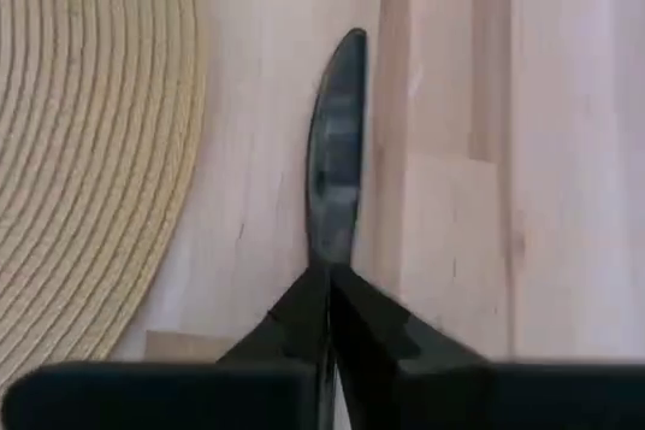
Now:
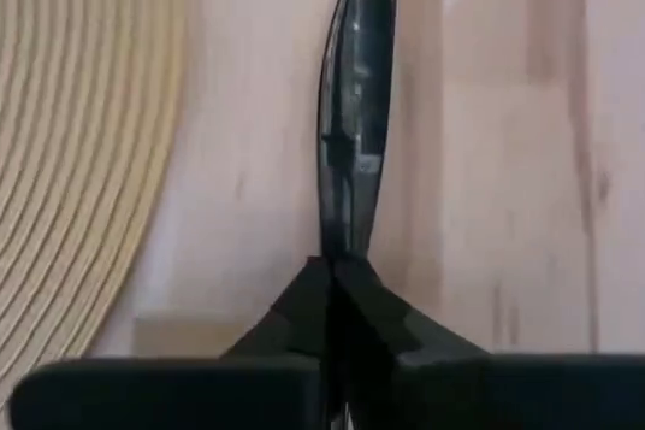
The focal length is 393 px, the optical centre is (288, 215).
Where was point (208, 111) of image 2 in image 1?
[210, 189]
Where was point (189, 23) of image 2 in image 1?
[199, 121]
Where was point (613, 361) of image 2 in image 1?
on the gripper
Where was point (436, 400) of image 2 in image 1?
on the gripper
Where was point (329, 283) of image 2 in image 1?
on the gripper
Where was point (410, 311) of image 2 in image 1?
on the gripper
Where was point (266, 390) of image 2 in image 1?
on the gripper
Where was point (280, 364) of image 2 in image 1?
on the gripper
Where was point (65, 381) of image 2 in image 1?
on the gripper
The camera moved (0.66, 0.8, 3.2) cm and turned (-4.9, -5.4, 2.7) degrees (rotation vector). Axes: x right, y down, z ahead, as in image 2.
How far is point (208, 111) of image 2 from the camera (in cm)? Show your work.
In image 1: (210, 189)
Lens distortion: small
Corrected for the turn = (210, 189) rotated by (4.9, 5.4, -2.7) degrees = (245, 158)
Shift in y = 158 - 111 = 47 px
Pixels from centre = 158 - 215 = -57 px
Depth = (focal length · move down - pixels from centre · move ahead) / shift = (393 · 0.8 - (-57) · 3.2) / 47 = (314.4 - (-182.4)) / 47 = 496.8 / 47 = 10.6 cm
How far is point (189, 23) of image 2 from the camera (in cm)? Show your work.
In image 1: (199, 121)
Lens distortion: small
Corrected for the turn = (199, 121) rotated by (4.9, 5.4, -2.7) degrees = (230, 90)
Shift in y = 90 - 23 = 67 px
Pixels from centre = 90 - 215 = -125 px
Depth = (focal length · move down - pixels from centre · move ahead) / shift = (393 · 0.8 - (-125) · 3.2) / 67 = (314.4 - (-400)) / 67 = 714.4 / 67 = 10.7 cm
